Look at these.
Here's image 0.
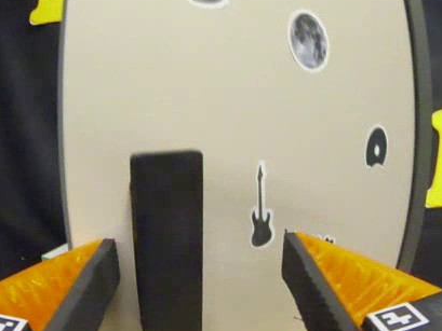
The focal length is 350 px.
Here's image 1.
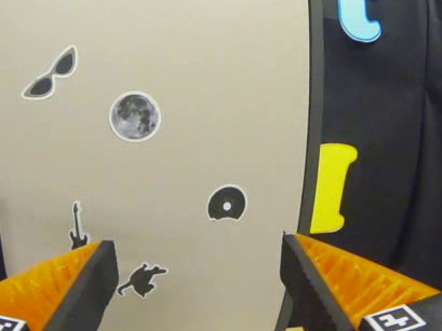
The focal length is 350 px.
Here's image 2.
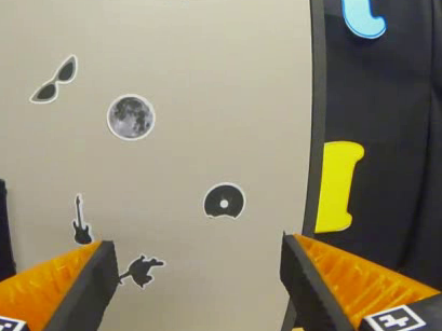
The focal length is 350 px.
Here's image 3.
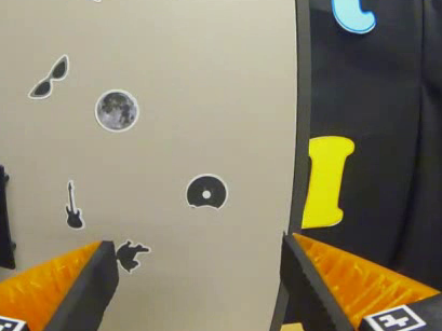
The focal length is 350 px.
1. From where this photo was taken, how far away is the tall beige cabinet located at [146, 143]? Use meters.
0.357 m or so.
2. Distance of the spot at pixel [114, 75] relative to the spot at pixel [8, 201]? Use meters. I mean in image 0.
Estimated: 1.209 m.
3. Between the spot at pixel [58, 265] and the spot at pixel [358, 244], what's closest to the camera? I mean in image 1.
The spot at pixel [58, 265] is nearer the lens.
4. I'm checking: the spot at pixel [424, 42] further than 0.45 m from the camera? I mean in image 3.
yes
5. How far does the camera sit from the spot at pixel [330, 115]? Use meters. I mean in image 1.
Approximately 0.914 m.
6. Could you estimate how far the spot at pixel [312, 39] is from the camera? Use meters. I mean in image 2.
Estimated at 0.352 m.
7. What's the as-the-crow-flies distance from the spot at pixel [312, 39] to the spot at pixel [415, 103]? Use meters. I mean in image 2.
Around 0.773 m.
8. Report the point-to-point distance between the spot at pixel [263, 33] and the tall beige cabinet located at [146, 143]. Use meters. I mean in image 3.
Straight line: 0.187 m.
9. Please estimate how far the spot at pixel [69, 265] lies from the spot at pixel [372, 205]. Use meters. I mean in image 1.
Around 1.008 m, point to point.
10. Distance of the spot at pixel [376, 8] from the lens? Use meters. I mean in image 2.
That's 0.857 m.
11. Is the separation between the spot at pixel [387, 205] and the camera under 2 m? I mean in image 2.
yes
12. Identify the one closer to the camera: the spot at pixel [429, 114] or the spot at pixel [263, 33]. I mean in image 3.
The spot at pixel [263, 33], by the look of it.
